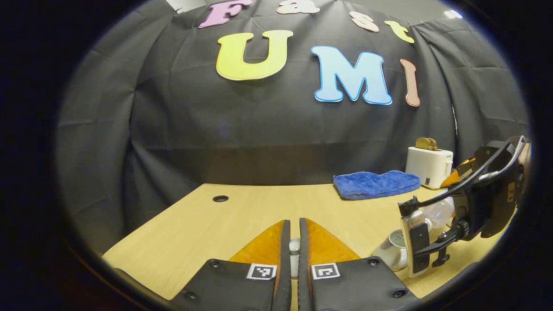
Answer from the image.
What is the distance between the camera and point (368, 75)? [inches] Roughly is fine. 22 inches
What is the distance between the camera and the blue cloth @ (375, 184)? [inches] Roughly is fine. 21 inches
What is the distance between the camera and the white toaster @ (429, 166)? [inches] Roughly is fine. 16 inches
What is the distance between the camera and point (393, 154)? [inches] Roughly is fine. 24 inches
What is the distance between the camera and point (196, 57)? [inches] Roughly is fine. 21 inches
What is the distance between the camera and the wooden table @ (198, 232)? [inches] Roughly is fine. 12 inches
